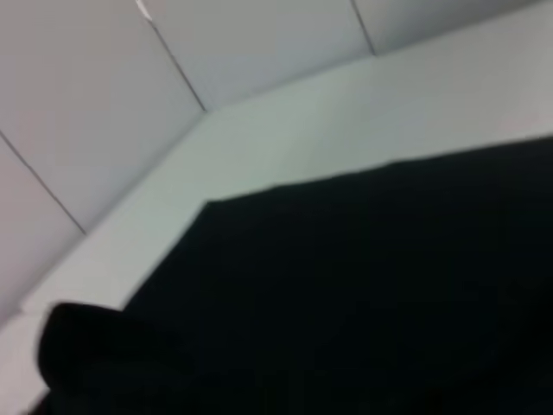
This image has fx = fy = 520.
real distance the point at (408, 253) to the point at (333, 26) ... 58.5 cm.
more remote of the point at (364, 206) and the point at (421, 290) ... The point at (364, 206).
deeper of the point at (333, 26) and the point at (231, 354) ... The point at (333, 26).
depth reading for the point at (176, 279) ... 60.0 cm.
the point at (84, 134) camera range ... 92.5 cm.
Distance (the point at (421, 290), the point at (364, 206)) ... 15.0 cm.
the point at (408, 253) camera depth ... 44.5 cm.
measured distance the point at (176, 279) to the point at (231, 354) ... 17.7 cm.
